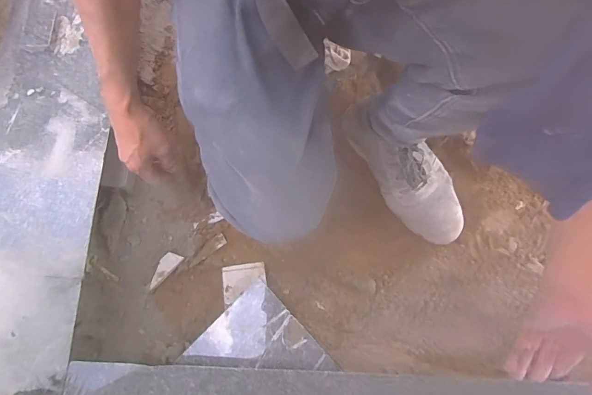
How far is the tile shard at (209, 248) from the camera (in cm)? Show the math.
Edge pixels: (187, 266), (225, 237)
Physical size ≈ 8.7 cm
Size in pixels = sqrt((225 - 187)^2 + (266 - 237)^2) = 48 px
Focal length ≈ 350 px
Depth = focal length * physical size / size in pixels = 350 * 8.7 / 48 = 63.4 cm
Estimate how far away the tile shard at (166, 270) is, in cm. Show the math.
Edge pixels: (148, 291), (183, 256)
Physical size ≈ 8.8 cm
Size in pixels = sqrt((183 - 148)^2 + (291 - 256)^2) = 49 px
Depth = focal length * physical size / size in pixels = 350 * 8.8 / 49 = 62.9 cm
